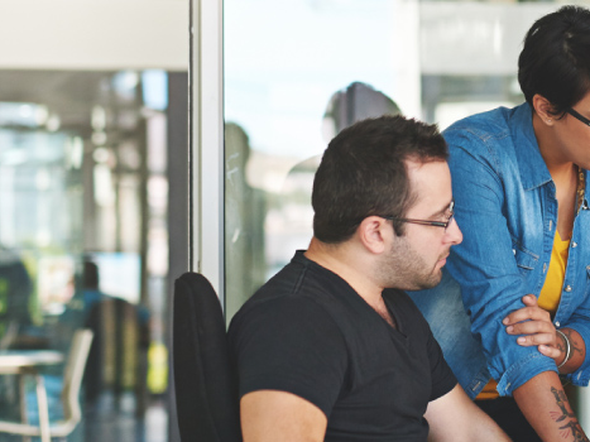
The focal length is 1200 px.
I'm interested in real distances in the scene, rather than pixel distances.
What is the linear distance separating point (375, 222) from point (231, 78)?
123cm

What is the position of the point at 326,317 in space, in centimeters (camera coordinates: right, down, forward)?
(5, 15, 182)

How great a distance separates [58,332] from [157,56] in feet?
6.18

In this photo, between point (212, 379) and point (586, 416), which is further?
point (586, 416)

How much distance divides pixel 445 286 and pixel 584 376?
335mm

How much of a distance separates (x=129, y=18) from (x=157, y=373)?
7.50 feet

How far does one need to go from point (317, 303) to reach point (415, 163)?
0.99ft

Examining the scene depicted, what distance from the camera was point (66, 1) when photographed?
19.9 ft

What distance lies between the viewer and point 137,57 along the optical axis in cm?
670

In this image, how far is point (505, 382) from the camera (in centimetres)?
210

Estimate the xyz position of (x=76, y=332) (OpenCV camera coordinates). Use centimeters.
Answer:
(-129, 67, 749)

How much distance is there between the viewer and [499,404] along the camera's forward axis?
240cm

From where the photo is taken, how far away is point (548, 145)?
88.5 inches

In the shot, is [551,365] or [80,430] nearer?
[551,365]

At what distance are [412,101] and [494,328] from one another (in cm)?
119

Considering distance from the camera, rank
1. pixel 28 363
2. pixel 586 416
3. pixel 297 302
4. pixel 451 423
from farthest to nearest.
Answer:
pixel 28 363 → pixel 586 416 → pixel 451 423 → pixel 297 302

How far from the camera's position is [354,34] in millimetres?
3147

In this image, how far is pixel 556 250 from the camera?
7.63ft

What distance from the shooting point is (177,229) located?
208 inches

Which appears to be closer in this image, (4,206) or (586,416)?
(586,416)

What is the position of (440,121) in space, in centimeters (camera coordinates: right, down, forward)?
(39, -27, 322)

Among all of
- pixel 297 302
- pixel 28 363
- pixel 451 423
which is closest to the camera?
pixel 297 302

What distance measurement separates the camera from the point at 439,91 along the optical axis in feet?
10.5
